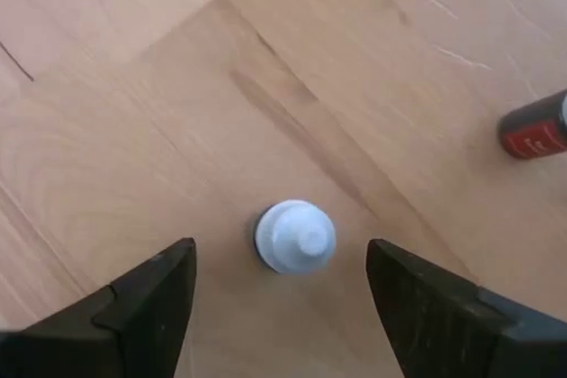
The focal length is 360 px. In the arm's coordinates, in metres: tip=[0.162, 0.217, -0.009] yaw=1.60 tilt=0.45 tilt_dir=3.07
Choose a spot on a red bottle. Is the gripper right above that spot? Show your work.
Red bottle: at (550, 123)
Spot straight below the gripper: (282, 247)
Offset right in the picture: about 0.080 m
Offset up in the picture: about 0.039 m
Picture right, in the arm's axes = (cos(yaw), sin(yaw)) = (cos(1.60), sin(1.60)) = (-0.029, 1.000)
Picture up, in the arm's axes = (-sin(yaw), cos(yaw)) = (-1.000, -0.029)
Move = offset right * picture right + offset up * picture up = 0.080 * (-0.029, 1.000) + 0.039 * (-1.000, -0.029) = (-0.041, 0.079) m
Goal = tip + move = (0.162, 0.217) + (-0.041, 0.079) = (0.121, 0.296) m
Length of the move = sqrt((-0.041)^2 + 0.079^2) = 0.089 m
Lined up (within 0.02 m)? 0.089 >= 0.02, so no
